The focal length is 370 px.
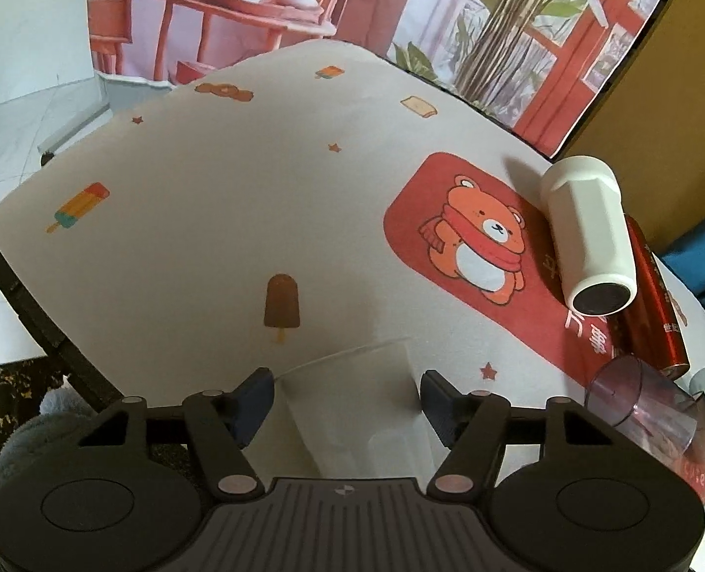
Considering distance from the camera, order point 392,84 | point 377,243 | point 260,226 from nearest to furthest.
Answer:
point 260,226, point 377,243, point 392,84

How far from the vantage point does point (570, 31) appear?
0.435m

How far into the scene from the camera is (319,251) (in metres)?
0.244

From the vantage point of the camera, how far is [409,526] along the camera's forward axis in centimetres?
5.0

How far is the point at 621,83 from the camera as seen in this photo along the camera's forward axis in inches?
17.71

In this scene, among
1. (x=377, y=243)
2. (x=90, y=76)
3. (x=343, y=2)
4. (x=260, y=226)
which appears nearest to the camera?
(x=260, y=226)

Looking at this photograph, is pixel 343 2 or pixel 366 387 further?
pixel 343 2

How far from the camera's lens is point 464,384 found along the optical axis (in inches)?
8.72

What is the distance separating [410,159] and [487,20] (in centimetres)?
41.3

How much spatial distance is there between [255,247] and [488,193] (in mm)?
238

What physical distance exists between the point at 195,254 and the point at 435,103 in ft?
1.196

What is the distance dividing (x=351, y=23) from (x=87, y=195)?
59.7 cm

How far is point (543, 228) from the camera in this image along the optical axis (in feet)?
1.127

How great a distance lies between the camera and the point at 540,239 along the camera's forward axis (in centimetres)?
33.1

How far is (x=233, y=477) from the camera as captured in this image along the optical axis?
2.41 inches

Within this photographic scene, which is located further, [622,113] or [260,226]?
[622,113]

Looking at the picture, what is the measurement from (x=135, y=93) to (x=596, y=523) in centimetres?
117.5

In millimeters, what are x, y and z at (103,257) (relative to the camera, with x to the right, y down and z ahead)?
(-156, -18, 193)

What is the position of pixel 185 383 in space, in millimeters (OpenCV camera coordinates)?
(-87, 51, 174)

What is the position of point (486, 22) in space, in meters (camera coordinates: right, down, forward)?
(0.234, -0.458, 0.488)

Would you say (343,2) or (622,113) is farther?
(343,2)

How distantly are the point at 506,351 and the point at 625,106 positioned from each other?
0.564 m

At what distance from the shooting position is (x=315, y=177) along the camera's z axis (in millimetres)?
282
